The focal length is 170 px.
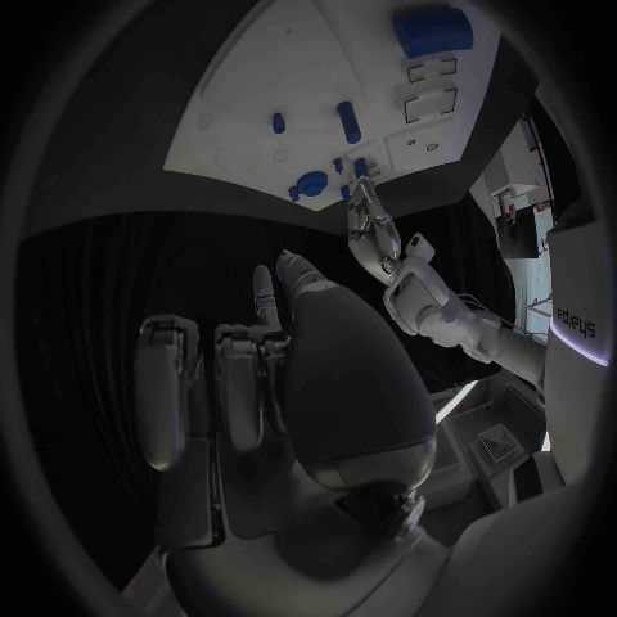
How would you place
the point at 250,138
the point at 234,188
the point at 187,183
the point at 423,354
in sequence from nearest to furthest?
the point at 250,138
the point at 187,183
the point at 234,188
the point at 423,354

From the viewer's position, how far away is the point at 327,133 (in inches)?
6.86

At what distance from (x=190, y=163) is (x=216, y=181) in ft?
0.205

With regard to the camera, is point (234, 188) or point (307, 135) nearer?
point (307, 135)

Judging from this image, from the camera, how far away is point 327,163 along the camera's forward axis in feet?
0.849

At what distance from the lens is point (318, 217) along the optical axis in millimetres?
535

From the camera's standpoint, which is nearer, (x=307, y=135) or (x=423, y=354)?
(x=307, y=135)

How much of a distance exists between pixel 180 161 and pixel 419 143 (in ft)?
1.174

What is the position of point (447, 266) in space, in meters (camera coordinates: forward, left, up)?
(1.006, -1.071, 0.246)

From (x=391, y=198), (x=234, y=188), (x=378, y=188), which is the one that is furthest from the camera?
(x=391, y=198)

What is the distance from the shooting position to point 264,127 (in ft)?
0.478

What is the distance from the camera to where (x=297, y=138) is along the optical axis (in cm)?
17.8

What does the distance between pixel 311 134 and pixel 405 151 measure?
17.9cm

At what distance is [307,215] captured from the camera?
0.495 metres

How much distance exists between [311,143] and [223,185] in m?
0.158

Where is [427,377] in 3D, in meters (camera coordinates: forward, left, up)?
(1.026, -0.896, -0.404)

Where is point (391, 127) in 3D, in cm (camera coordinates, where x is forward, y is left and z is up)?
(17.9, -12.7, 21.0)

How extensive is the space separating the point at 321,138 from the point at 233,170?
13.5 centimetres

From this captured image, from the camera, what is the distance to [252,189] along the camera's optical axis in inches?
11.27

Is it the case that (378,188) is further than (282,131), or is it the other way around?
(378,188)

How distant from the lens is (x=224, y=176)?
0.222 metres

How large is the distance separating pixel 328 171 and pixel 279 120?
0.173 m

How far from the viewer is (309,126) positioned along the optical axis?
160 millimetres
